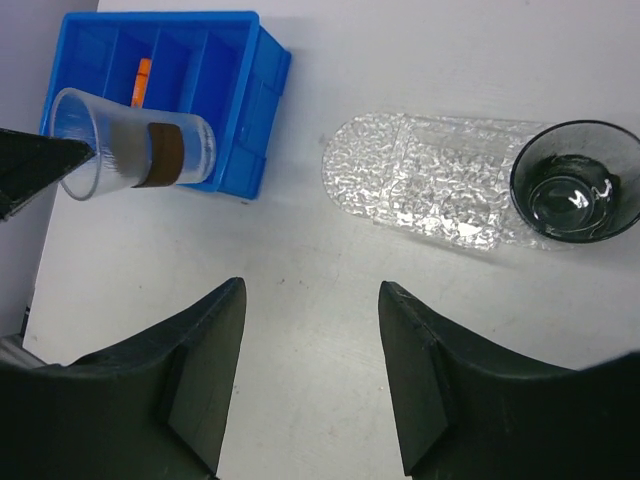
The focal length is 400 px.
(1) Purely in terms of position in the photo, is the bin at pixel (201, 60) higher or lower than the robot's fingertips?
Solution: In the photo, the bin at pixel (201, 60) appears higher than the robot's fingertips.
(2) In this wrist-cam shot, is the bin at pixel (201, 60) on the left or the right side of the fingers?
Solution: From what I can see, left.
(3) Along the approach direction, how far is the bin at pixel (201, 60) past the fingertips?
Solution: 39 cm.
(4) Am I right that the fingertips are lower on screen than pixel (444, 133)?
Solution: Yes.
